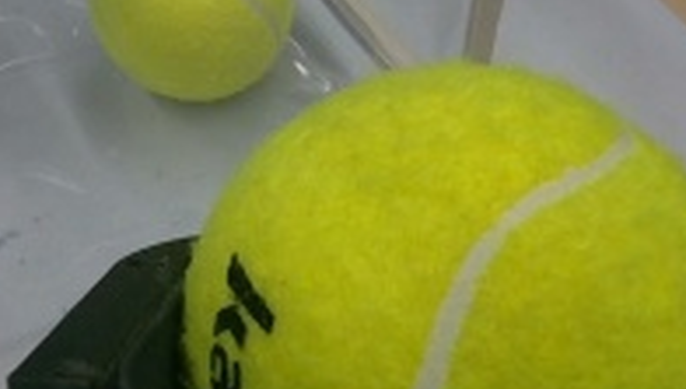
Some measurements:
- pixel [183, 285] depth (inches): 3.4
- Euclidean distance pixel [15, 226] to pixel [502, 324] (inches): 8.7
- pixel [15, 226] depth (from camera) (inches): 9.9
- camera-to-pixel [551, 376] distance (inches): 2.5
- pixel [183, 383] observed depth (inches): 3.3
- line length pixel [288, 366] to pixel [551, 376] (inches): 0.9
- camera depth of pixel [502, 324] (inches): 2.5
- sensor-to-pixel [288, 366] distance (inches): 2.7
